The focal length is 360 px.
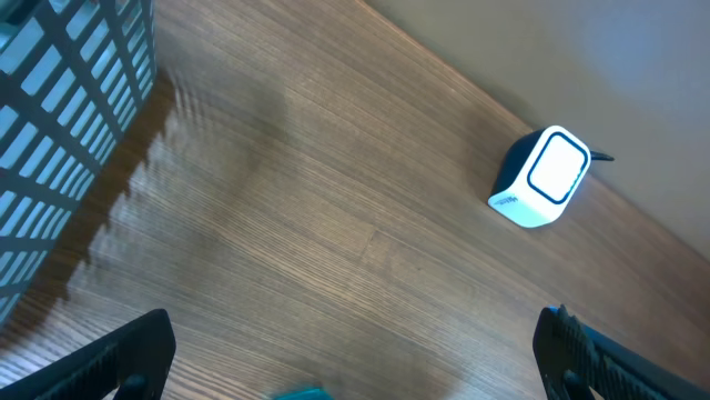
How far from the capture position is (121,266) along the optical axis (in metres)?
0.36

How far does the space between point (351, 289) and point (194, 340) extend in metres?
0.18

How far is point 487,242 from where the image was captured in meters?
0.51

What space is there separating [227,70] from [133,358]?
0.41 metres

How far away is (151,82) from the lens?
1.157ft

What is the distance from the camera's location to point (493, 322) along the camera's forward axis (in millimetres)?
495

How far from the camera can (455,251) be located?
1.618ft

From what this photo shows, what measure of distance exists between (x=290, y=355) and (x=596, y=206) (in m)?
0.55

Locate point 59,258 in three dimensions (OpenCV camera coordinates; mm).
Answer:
(-283, 55, 340)

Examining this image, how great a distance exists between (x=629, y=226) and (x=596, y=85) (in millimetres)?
298

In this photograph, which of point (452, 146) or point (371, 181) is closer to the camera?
point (371, 181)

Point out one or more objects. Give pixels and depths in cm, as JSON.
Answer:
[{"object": "basket", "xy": [67, 132], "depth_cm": 24.0}, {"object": "scanner", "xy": [541, 177], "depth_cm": 47.8}]

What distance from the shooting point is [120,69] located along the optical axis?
270 millimetres

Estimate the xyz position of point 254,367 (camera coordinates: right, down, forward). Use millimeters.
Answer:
(-108, 177, 383)

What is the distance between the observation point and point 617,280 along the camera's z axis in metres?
0.59

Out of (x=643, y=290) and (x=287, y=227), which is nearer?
(x=287, y=227)

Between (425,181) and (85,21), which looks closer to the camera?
(85,21)

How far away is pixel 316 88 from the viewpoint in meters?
0.46
